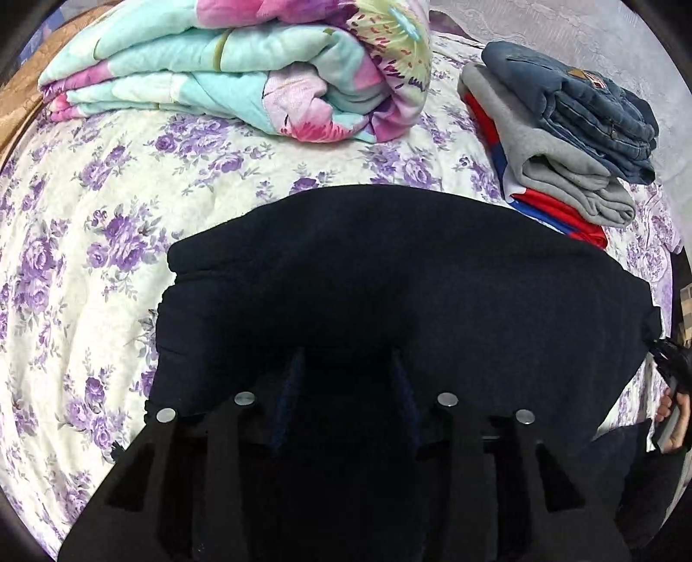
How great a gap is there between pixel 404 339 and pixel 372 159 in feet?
0.388

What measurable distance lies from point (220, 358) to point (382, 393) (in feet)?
0.237

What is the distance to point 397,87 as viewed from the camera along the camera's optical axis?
5.09 inches

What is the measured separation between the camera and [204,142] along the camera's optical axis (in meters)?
0.147

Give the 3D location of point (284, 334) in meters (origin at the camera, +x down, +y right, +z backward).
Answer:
(0.022, -0.025, -0.113)

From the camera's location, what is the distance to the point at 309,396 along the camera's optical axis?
108 millimetres

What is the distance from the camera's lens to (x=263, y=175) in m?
0.146

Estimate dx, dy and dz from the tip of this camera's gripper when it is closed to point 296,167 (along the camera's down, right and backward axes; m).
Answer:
(-0.107, -0.029, -0.022)

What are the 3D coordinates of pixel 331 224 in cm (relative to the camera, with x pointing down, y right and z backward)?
(-2.7, -0.5, -12.0)

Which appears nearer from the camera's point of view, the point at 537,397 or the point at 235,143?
the point at 537,397

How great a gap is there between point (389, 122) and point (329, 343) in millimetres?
147

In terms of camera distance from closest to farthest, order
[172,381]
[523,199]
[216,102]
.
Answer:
[172,381] → [216,102] → [523,199]

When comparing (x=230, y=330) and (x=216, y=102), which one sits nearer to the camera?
(x=230, y=330)

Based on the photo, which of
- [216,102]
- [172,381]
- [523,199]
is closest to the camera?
[172,381]

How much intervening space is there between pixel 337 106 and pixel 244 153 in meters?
0.068

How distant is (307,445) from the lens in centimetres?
9.7

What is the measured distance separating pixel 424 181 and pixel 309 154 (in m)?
0.084

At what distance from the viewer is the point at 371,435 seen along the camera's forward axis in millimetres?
101

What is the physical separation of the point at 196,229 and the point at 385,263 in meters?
0.101

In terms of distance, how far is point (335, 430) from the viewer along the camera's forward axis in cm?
10.1

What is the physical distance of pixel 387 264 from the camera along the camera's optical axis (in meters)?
0.123

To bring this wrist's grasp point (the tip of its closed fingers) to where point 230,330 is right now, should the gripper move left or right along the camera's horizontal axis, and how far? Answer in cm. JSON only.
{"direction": "left", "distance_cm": 4.8}

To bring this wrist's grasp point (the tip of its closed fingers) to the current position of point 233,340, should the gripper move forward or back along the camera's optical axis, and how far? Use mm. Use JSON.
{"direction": "back", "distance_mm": 24}

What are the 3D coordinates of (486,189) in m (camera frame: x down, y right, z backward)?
(-0.084, 0.127, -0.202)

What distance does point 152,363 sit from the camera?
0.100m

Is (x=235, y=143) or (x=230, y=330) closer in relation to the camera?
(x=230, y=330)

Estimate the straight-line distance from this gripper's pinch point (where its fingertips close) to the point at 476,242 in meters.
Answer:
0.094
